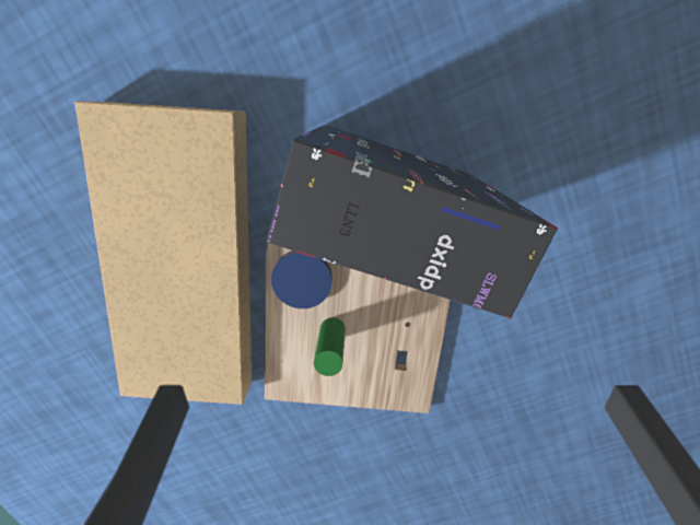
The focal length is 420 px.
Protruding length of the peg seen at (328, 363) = 4.6 cm
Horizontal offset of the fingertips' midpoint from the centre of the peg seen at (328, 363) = 9.7 cm
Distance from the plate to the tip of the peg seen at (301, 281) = 0.9 cm
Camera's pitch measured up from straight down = 20°
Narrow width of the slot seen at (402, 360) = 1.0 cm
